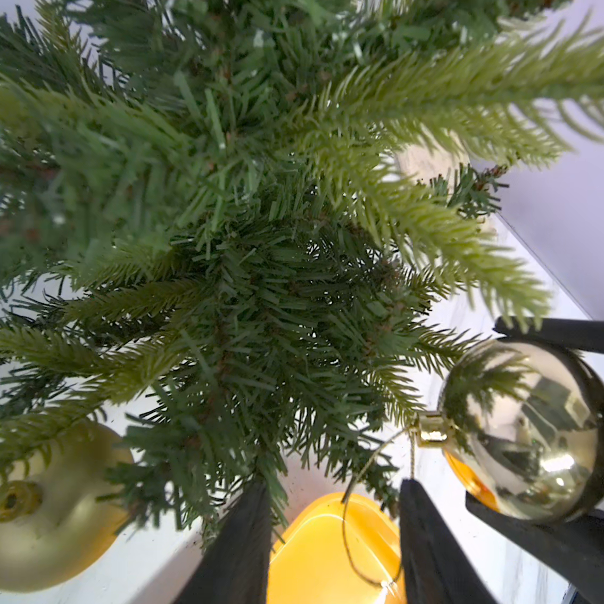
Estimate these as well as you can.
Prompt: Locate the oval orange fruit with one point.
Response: not in view

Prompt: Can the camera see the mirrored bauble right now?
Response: yes

